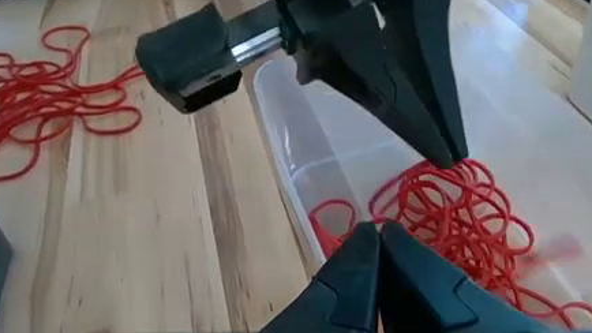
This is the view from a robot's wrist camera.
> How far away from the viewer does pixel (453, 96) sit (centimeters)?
18
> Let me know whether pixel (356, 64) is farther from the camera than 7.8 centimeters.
Yes
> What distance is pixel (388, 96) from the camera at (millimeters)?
173
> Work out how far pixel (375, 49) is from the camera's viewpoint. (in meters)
0.17
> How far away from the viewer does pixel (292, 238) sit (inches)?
10
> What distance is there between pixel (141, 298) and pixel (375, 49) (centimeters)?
18
